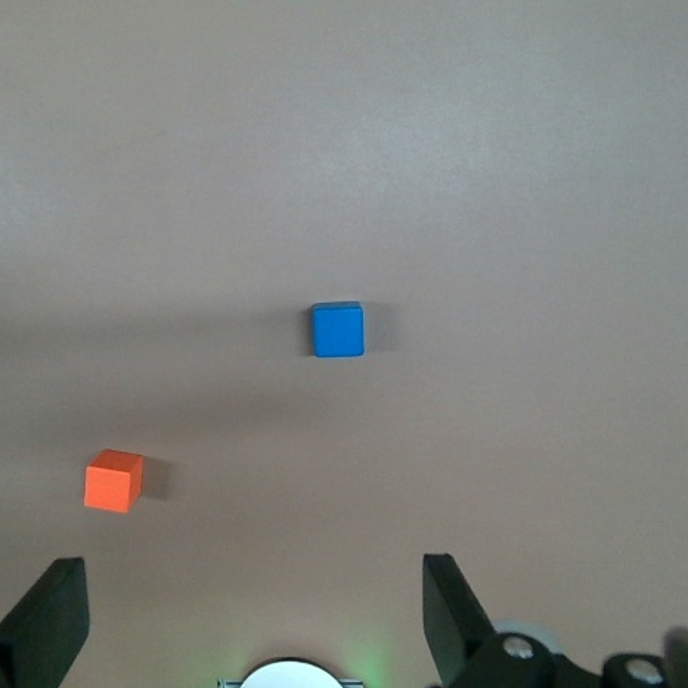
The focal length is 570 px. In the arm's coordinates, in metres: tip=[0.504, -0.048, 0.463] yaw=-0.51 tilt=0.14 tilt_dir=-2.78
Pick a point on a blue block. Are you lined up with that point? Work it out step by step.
Blue block: at (337, 321)
Spot straight below the gripper: (315, 323)
Offset right in the image ≈ 0.022 m
Offset up in the image ≈ 0.003 m
Image right, in the arm's axes = (cos(yaw), sin(yaw)) = (cos(-0.51), sin(-0.51)) = (0.873, -0.488)
Image up, in the arm's axes = (-sin(yaw), cos(yaw)) = (0.488, 0.873)
Move = offset right × image right + offset up × image up = 0.022 × (0.873, -0.488) + 0.003 × (0.488, 0.873) = (0.021, -0.008) m
Goal = tip + move = (0.504, -0.048) + (0.021, -0.008) = (0.525, -0.056) m
Distance to move = √(0.021² + (-0.008)²) = 0.022 m
Lined up (within 0.02 m)? 0.022 ≥ 0.02, so no
